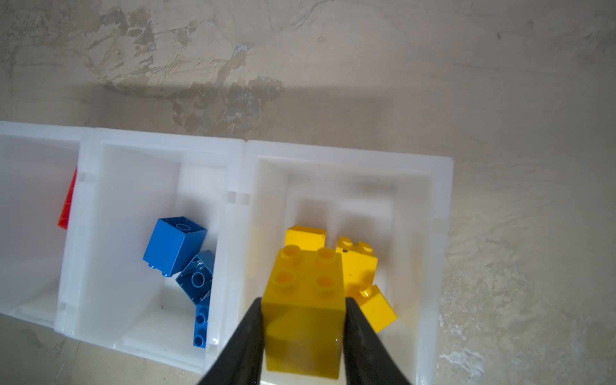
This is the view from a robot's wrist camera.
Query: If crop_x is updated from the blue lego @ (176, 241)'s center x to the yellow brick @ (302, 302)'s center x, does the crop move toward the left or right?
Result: Right.
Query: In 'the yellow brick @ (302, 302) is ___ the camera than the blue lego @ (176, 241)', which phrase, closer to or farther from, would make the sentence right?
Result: Closer to.
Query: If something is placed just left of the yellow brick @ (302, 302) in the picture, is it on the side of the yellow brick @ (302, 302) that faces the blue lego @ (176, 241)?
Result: Yes.
